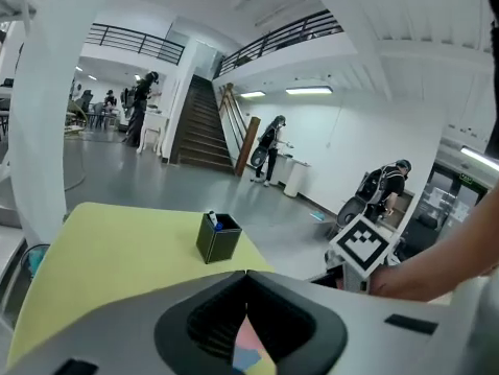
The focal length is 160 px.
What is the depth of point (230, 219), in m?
0.475
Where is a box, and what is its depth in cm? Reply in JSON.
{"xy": [217, 235], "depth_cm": 38.6}
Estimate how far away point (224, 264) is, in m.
0.434
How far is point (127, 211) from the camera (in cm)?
48.0
